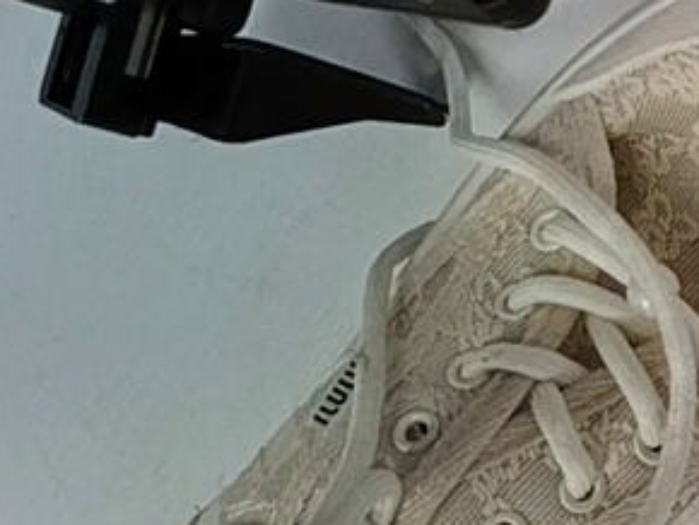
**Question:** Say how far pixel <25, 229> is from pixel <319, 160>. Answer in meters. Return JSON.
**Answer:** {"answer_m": 0.144}

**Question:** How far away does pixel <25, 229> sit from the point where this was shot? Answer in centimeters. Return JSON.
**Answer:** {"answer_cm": 32.3}

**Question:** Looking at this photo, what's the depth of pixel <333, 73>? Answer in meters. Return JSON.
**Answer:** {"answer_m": 0.184}

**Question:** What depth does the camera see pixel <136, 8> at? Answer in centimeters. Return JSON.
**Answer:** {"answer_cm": 15.3}

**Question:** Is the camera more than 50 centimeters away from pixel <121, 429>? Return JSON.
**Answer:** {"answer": false}

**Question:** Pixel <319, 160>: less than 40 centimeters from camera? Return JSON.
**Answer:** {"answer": true}

